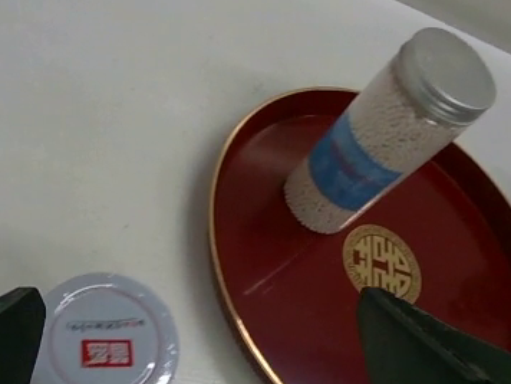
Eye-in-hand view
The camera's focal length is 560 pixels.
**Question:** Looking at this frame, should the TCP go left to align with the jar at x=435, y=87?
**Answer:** no

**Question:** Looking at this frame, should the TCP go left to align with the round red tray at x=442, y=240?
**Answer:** no

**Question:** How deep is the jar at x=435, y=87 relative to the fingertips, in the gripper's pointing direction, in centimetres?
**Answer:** 16.3 cm

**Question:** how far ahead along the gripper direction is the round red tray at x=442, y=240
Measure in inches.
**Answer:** 8.3 in

